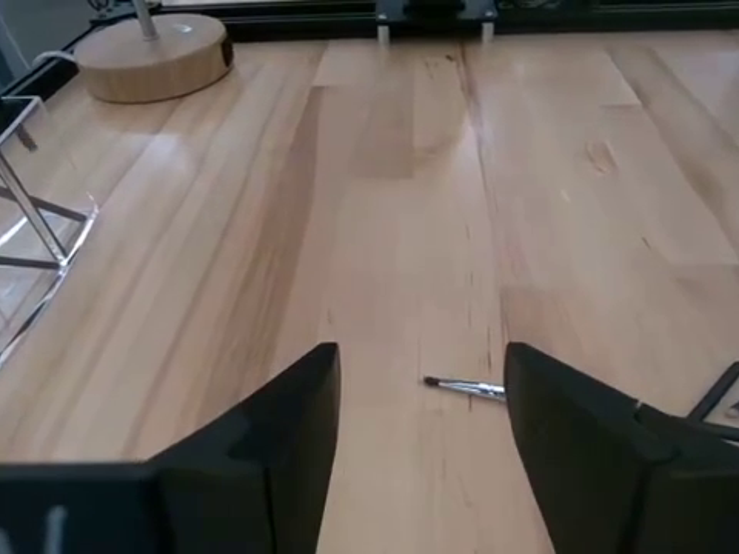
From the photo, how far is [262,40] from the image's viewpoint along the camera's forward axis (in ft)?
1.766

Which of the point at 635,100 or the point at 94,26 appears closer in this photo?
the point at 635,100

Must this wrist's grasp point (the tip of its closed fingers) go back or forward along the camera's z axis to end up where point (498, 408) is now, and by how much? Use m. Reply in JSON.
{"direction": "forward", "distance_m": 0.101}

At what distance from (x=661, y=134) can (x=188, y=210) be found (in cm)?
33.9

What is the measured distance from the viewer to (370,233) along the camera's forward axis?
0.297 m

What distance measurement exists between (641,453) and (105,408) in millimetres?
224

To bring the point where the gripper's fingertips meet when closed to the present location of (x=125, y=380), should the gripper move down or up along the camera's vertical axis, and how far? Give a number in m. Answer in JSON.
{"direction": "down", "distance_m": 0.028}

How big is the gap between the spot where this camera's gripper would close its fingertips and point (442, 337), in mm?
132

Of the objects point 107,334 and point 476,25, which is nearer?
point 107,334

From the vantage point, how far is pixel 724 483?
0.046 m

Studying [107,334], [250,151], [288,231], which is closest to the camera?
[107,334]

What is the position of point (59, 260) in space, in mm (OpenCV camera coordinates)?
(-182, -9, 294)

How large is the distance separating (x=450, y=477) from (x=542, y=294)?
0.110 meters

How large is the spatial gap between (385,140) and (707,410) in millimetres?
266

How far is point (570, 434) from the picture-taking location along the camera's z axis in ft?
0.248

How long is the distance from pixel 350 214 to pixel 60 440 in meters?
0.190

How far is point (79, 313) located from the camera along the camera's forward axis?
0.265 meters

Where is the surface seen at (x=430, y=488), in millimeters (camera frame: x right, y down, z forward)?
(23, 80, 188)

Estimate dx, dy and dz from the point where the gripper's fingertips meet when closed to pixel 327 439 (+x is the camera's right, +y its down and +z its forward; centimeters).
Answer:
(-2.0, 0.9, -1.9)

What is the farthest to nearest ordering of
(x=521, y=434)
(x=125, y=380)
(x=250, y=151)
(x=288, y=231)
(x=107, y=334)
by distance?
1. (x=250, y=151)
2. (x=288, y=231)
3. (x=107, y=334)
4. (x=125, y=380)
5. (x=521, y=434)

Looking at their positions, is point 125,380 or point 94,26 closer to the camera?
point 125,380

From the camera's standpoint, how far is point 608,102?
0.399 meters

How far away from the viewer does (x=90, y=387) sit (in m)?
0.231

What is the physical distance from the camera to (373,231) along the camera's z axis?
0.299 meters

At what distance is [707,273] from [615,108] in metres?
0.189

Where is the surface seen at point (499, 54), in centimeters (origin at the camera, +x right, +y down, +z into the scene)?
(12.6, -21.5, 47.9)

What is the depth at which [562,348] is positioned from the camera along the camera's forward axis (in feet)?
0.755
